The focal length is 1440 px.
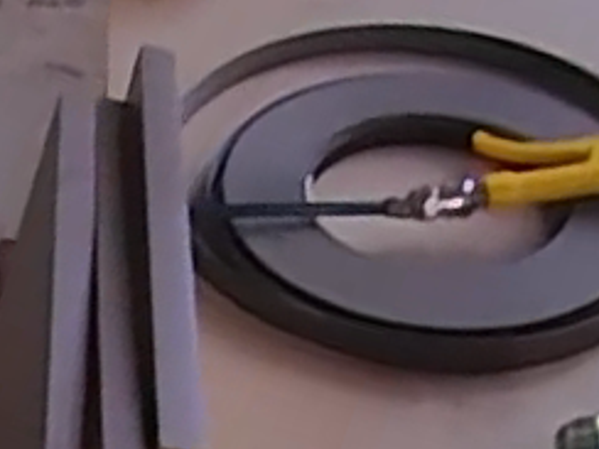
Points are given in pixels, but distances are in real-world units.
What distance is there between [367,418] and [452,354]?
64 mm

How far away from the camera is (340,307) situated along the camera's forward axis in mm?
802

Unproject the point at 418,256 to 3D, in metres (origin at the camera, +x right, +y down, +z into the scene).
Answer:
(0.069, 0.019, 0.849)

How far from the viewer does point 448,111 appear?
983mm

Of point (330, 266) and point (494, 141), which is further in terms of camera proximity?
point (494, 141)

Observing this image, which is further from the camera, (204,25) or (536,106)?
(204,25)

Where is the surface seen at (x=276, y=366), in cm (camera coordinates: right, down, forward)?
(-1.3, 7.7, 77.4)

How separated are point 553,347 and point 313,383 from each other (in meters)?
0.134

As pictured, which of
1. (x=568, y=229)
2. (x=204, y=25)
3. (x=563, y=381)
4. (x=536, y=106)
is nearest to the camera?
(x=563, y=381)

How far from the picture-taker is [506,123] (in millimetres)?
983

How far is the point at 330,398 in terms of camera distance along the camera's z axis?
765 mm

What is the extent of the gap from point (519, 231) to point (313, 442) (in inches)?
8.39

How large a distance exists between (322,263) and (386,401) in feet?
0.303

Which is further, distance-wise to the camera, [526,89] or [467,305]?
[526,89]

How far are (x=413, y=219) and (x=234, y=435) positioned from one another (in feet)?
0.709

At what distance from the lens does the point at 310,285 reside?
0.810 metres

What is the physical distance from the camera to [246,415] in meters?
0.727

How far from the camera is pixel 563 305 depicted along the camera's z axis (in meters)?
0.800

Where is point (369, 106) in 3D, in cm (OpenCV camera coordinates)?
(4.7, -7.9, 97.5)

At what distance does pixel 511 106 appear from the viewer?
3.243 ft

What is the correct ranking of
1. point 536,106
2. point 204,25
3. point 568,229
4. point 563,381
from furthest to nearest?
point 204,25 > point 536,106 > point 568,229 > point 563,381

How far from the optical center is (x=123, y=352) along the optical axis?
55.4 centimetres

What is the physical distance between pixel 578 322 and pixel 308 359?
0.488 ft
